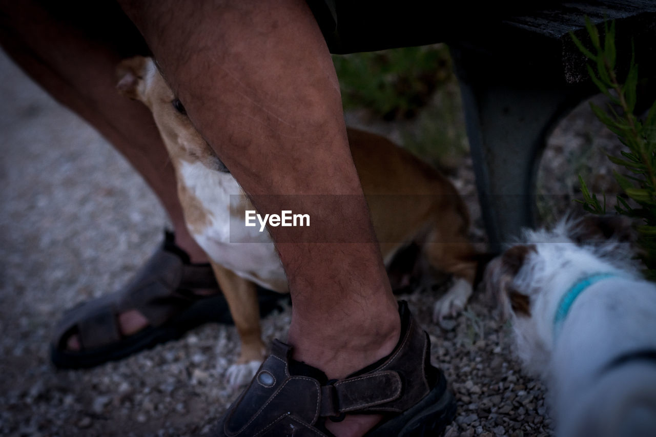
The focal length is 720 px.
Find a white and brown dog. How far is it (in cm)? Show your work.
Location: (262, 259)
Endpoints: (120, 91), (477, 262)
Size in pixels = √((477 − 120)² + (262 − 91)²) = 396 px
Real size ≈ 41.5 cm
Depth = focal length × real size ÷ size in pixels = 720 × 41.5 ÷ 396 = 75.5 cm
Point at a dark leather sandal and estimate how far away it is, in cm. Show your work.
Location: (155, 303)
Endpoints: (50, 348), (277, 293)
Size in pixels = √((277 − 50)² + (348 − 293)²) = 234 px
Real size ≈ 27.8 cm
Depth = focal length × real size ÷ size in pixels = 720 × 27.8 ÷ 234 = 85.5 cm
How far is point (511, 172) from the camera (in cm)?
74.6
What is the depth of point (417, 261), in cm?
84.5
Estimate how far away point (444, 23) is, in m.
0.619
